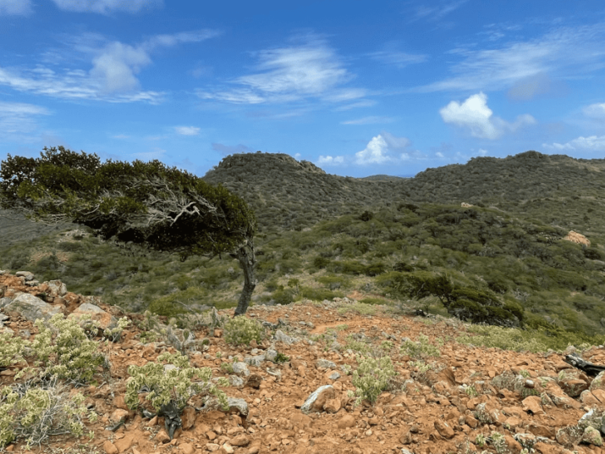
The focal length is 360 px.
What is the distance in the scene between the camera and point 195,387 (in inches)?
202

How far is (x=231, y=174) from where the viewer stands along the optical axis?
75335 mm

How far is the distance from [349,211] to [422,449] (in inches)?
2193

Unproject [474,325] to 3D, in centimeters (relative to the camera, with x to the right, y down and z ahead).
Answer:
(685, 395, 1486)

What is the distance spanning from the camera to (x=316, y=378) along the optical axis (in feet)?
22.6

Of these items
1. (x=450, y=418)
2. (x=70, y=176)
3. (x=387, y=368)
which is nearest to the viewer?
(x=450, y=418)

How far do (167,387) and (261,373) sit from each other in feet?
8.34

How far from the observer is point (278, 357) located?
775cm

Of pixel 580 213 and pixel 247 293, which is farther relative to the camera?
pixel 580 213

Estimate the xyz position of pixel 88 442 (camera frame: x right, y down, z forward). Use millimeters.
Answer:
(-2445, 2453, 4027)

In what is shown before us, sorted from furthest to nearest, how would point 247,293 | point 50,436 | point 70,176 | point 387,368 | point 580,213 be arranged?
point 580,213, point 247,293, point 70,176, point 387,368, point 50,436

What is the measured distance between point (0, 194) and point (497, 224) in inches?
1629

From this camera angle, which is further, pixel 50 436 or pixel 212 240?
pixel 212 240

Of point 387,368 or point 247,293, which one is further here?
point 247,293

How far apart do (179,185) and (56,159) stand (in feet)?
14.8

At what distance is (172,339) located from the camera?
25.5ft

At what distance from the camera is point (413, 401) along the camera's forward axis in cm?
547

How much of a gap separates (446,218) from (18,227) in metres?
67.4

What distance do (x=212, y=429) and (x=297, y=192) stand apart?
208 feet

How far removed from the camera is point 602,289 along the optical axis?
85.7 feet

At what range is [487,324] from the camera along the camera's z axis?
16464mm

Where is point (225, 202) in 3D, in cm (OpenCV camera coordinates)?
(-256, -79, 1184)

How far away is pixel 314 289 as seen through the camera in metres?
22.6
